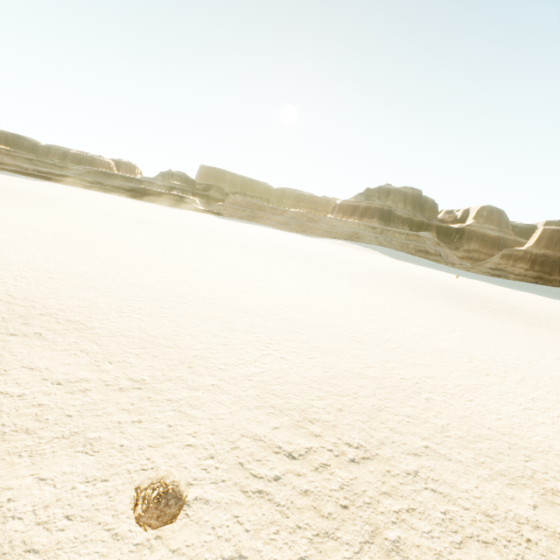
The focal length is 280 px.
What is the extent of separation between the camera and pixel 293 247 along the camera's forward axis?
39750 millimetres

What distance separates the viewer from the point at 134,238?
18859 millimetres

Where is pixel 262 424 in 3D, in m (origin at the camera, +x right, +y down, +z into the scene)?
(-0.28, 2.24, 4.32)

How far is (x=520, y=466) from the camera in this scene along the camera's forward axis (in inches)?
181

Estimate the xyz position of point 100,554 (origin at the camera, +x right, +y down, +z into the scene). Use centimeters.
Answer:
(-155, 236, 241)

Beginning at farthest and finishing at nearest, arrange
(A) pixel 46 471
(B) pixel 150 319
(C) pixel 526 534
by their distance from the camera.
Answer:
(B) pixel 150 319, (C) pixel 526 534, (A) pixel 46 471

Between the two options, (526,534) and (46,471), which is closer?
(46,471)

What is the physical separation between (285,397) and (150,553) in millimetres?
2923

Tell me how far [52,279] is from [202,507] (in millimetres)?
8517

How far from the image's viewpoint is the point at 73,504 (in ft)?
8.99

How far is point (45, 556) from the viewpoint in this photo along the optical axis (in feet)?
7.63

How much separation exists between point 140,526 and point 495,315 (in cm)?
2239

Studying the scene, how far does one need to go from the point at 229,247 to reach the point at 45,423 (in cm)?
2186

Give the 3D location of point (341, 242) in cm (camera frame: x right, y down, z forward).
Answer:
(1661, -1001, 7538)

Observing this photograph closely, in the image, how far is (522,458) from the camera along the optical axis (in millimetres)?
4812

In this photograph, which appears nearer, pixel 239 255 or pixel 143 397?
pixel 143 397

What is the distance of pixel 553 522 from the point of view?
368 centimetres

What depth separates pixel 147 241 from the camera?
18578mm

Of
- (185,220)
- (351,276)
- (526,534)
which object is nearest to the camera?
(526,534)

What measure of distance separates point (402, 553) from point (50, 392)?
4915 millimetres

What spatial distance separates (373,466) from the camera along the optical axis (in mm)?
3969

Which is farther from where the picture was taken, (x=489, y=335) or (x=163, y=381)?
(x=489, y=335)

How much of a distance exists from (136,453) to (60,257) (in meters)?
10.5
